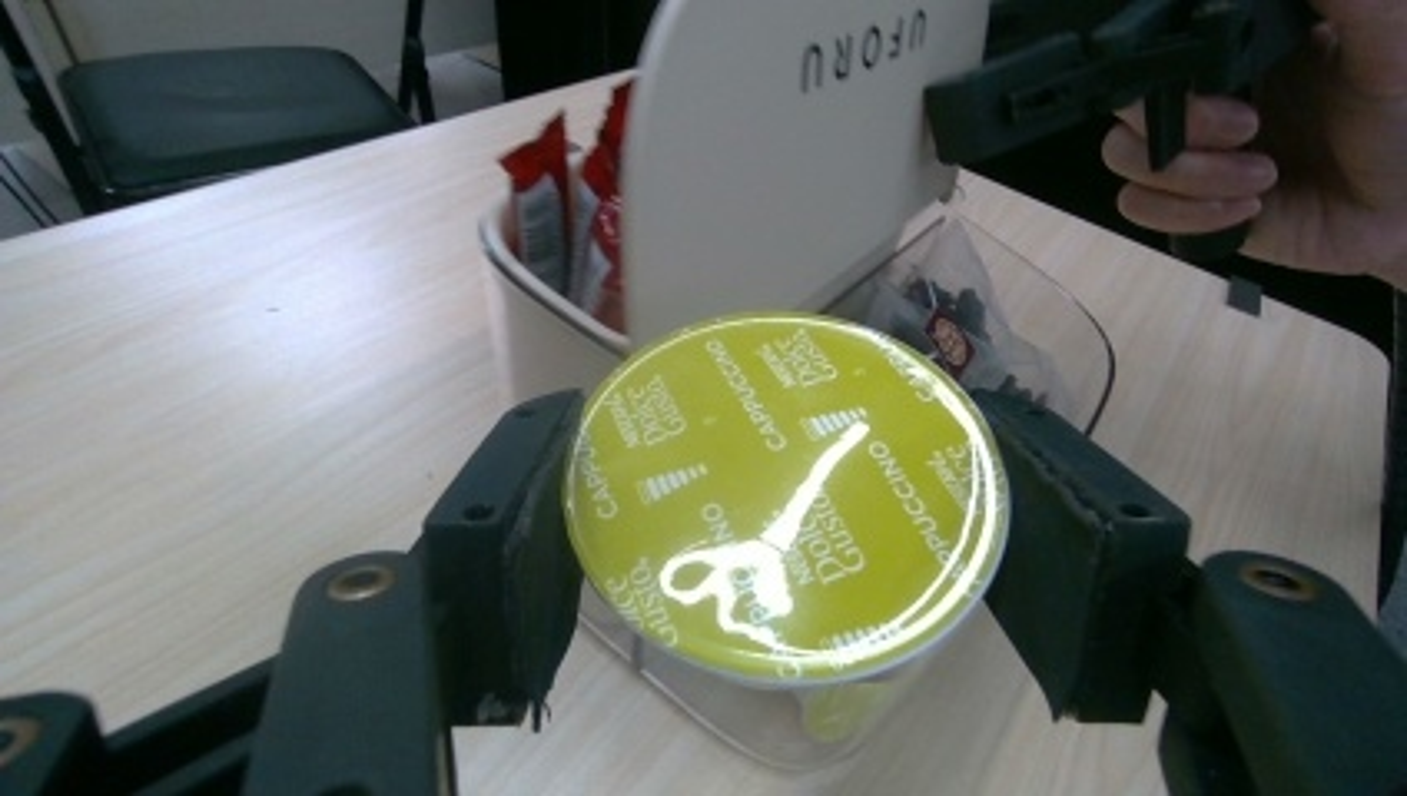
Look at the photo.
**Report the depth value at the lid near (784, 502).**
The lid near (784, 502) sits about 8.1 cm away.

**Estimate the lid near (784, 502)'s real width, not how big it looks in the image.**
5.0 cm, roughly.

